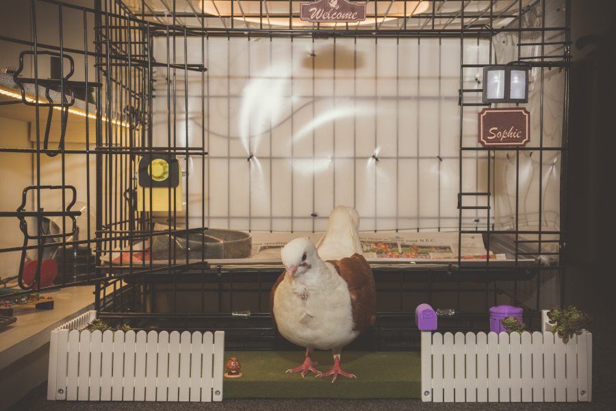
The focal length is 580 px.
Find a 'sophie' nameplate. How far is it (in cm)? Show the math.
Location: (504, 127)
Edges: (479, 128), (530, 127)
Apparent size = sqrt((530 - 479)**2 + (128 - 127)**2) = 51 px
Real size ~ 9.3 cm
Distance from the camera = focal length * real size / apparent size = 580 * 9.3 / 51 = 105.8 cm
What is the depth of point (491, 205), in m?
1.548
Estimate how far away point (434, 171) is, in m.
1.571
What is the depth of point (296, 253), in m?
0.841
